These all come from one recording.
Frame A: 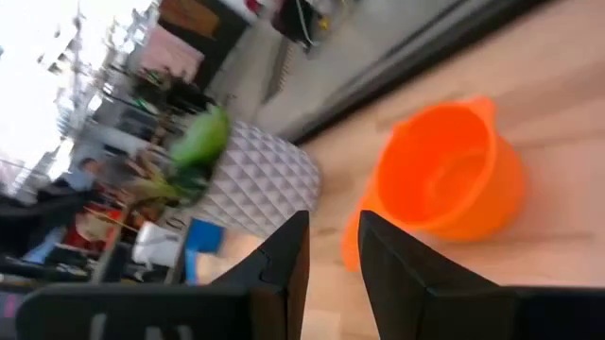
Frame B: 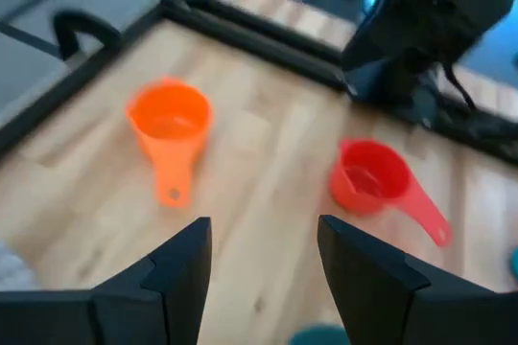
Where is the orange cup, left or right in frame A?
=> right
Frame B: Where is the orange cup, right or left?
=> left
